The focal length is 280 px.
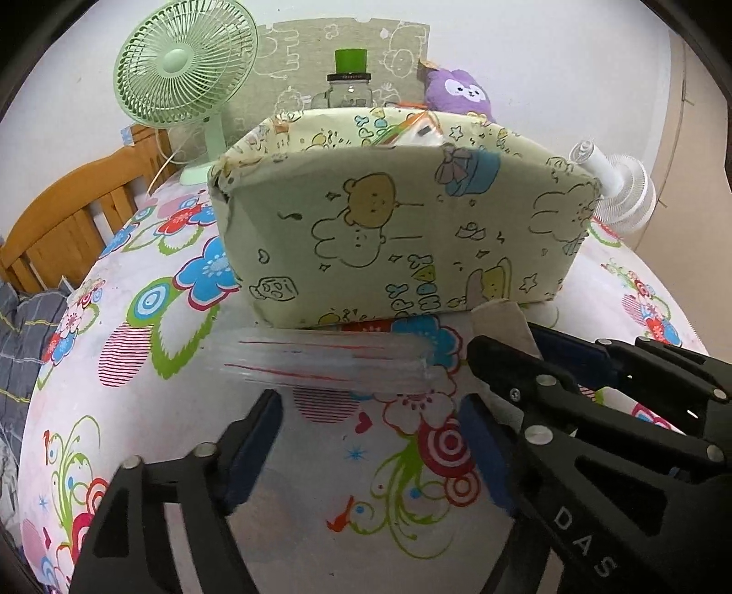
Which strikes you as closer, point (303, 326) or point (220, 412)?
point (220, 412)

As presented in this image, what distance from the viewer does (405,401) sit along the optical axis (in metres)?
0.131

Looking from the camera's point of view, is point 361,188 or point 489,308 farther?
point 489,308

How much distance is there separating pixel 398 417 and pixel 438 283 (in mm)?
70

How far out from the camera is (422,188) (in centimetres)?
9.7

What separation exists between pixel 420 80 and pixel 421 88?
21 millimetres

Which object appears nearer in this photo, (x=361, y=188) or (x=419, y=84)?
(x=361, y=188)

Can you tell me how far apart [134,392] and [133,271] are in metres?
0.150

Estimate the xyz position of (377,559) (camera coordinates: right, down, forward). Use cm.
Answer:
(0.3, 9.6, 8.2)

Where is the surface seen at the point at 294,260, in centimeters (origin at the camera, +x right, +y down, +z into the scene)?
(-3.1, -2.4, 11.2)

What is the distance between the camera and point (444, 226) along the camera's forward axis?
0.114m

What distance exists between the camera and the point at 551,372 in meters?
0.076

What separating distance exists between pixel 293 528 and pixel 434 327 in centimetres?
12.9

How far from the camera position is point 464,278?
14.0 centimetres

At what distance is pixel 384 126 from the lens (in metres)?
0.196

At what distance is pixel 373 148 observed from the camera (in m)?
0.084

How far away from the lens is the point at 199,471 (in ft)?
0.194
